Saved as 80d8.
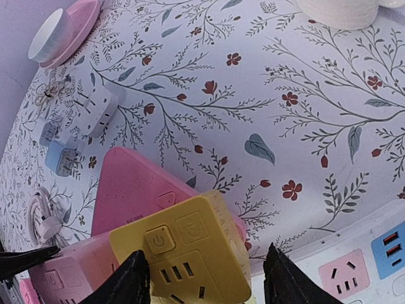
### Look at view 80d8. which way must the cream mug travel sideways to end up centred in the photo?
Left

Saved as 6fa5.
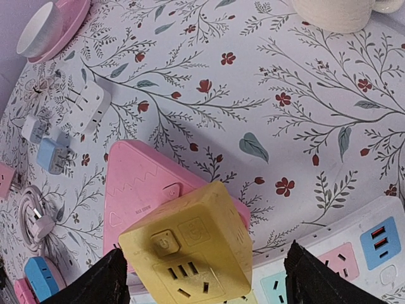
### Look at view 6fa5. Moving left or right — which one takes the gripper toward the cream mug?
Right

